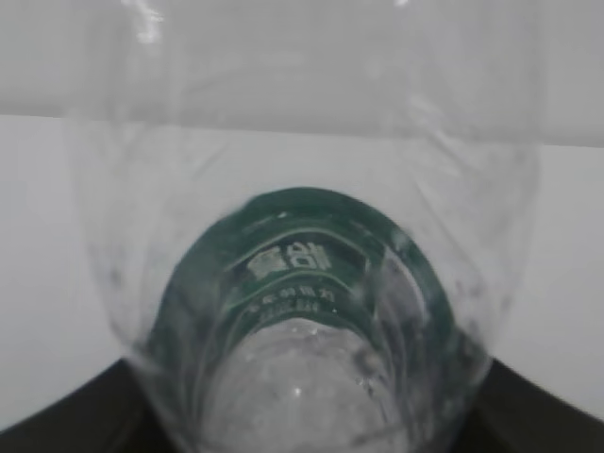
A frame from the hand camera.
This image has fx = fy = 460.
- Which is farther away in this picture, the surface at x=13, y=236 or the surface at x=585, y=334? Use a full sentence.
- Of the surface at x=13, y=236 and the surface at x=585, y=334, the more remote from the camera is the surface at x=13, y=236.
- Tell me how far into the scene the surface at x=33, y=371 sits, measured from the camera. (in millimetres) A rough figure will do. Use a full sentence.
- The image puts the surface at x=33, y=371 at a depth of 186 mm.
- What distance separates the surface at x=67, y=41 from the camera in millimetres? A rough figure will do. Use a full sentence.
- From where the picture was taken, the surface at x=67, y=41 is about 353 mm away.
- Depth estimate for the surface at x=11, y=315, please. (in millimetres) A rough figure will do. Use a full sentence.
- Seen from the camera, the surface at x=11, y=315 lies at a depth of 208 mm.
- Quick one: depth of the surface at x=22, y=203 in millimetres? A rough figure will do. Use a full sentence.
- The camera sees the surface at x=22, y=203 at a depth of 274 mm.
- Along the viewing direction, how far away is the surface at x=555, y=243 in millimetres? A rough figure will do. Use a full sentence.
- Looking through the camera, the surface at x=555, y=243 is about 262 mm away.
